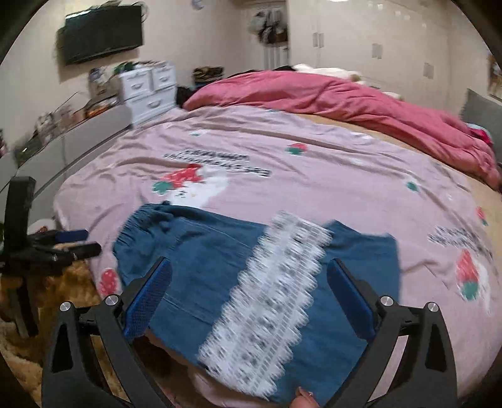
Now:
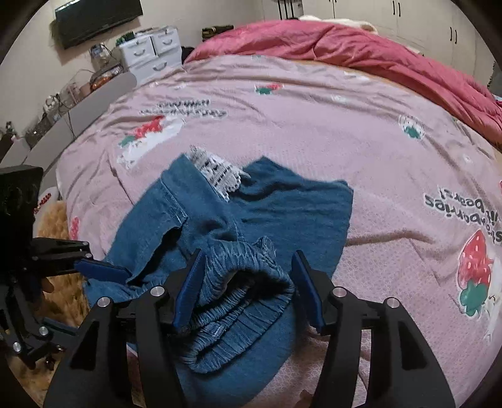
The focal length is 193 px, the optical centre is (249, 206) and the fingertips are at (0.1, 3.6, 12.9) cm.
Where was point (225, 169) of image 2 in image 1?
[316, 229]
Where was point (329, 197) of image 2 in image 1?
[385, 244]
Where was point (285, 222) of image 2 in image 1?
[364, 263]
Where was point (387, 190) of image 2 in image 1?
[406, 235]
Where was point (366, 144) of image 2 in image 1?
[386, 201]
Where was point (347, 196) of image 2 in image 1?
[393, 242]
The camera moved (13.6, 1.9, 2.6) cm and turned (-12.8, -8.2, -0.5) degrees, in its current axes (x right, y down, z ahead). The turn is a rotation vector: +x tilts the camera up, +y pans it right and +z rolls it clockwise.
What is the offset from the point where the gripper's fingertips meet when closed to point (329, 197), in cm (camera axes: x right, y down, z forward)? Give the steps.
In image 1: (385, 244)
Lens distortion: too large to triangulate
Depth ~ 14.6 cm
Right of the camera ~ 6.5 cm
Down from the camera ~ -0.7 cm
Offset = (right, down, depth) - fingertips = (6.5, -0.7, 14.6) - (0.1, 3.6, 12.9) = (6.4, -4.3, 1.7) cm
Between the fingers? no
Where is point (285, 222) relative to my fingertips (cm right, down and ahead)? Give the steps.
In image 1: (364, 263)
Lens distortion: too large to triangulate
Depth ~ 14.8 cm
Right of the camera = (x - centre x) * depth / focal length = (285 - 249) * 14.8 / 193 = 2.8 cm
Down from the camera = (y - centre y) * depth / focal length = (222 - 206) * 14.8 / 193 = 1.2 cm
Offset = (right, down, depth) - fingertips = (2.8, 1.2, 14.8) - (0.1, 3.6, 12.9) = (2.7, -2.4, 1.9) cm
Between the fingers? no
